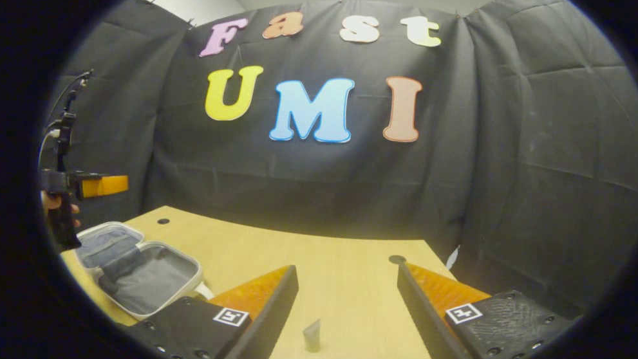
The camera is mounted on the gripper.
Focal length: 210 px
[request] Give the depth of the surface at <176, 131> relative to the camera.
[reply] 874 mm from the camera.
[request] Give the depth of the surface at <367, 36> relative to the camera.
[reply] 712 mm from the camera.
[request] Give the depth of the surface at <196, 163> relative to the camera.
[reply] 883 mm from the camera.
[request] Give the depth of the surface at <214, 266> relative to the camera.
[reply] 452 mm from the camera.
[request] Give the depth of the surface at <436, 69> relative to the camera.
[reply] 670 mm from the camera.
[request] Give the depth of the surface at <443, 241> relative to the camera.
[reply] 735 mm from the camera.
